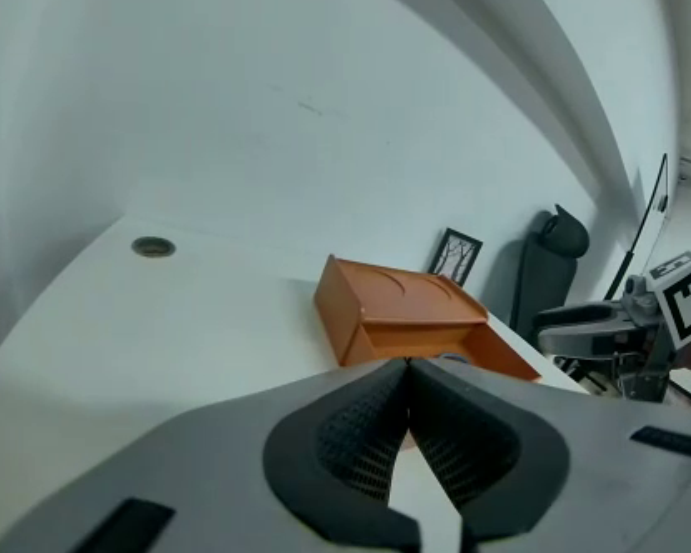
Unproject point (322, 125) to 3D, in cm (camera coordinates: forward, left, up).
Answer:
(45.3, 5.7, 29.5)

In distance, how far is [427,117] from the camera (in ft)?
1.632

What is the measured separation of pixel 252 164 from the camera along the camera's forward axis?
456mm

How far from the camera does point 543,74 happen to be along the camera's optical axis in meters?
0.480

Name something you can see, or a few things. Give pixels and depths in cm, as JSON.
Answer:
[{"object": "box", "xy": [402, 312], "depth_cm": 33.7}]

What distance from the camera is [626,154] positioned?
0.618 metres

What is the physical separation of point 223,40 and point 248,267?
40.7cm

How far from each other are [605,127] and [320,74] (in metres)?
1.042

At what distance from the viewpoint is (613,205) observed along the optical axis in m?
1.093

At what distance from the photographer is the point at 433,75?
446 millimetres

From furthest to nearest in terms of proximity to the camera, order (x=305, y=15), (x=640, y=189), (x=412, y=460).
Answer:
(x=640, y=189) > (x=305, y=15) > (x=412, y=460)

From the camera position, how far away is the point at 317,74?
39.7 centimetres

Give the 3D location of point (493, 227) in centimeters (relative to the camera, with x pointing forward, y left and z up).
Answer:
(75.3, -50.6, 16.3)

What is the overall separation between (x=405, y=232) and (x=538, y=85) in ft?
2.247

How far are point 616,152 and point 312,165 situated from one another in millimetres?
1270

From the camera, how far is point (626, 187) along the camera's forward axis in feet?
2.653

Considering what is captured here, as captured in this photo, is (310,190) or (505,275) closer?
(310,190)

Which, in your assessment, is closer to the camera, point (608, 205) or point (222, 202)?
point (222, 202)
